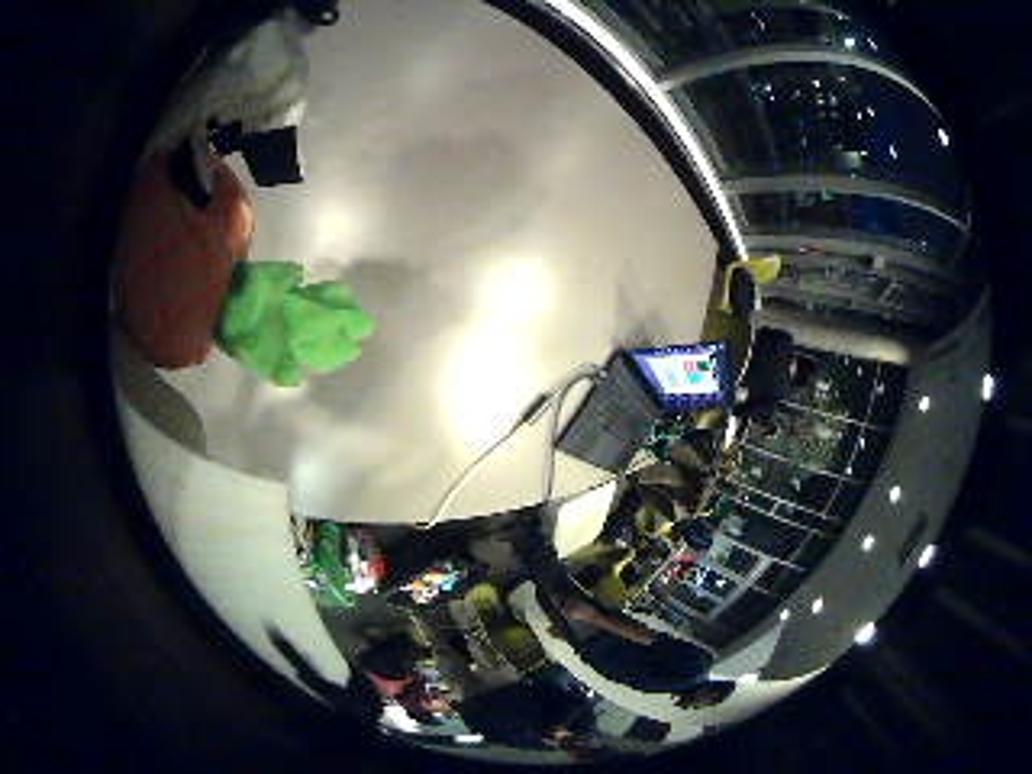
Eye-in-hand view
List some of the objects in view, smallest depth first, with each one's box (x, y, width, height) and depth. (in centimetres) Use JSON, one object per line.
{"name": "white cable", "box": [416, 364, 187, 165], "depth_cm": 42.4}
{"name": "yellow chair", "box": [703, 255, 77, 126], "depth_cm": 103.6}
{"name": "yellow chair", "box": [635, 506, 39, 33], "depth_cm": 225.9}
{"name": "yellow chair", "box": [693, 406, 36, 23], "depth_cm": 257.5}

